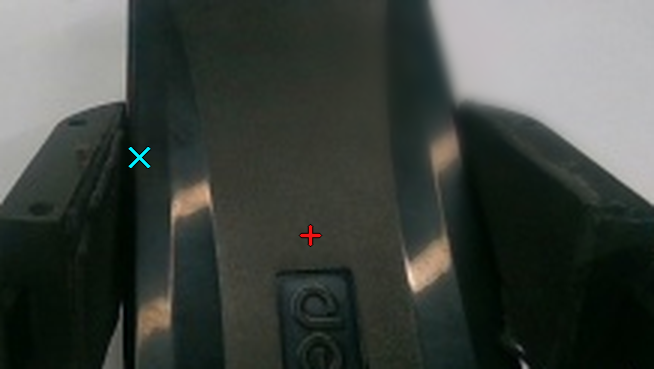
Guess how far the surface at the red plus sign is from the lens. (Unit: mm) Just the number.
82
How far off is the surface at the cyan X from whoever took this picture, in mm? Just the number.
83
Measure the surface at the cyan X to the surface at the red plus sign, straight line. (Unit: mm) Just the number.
24
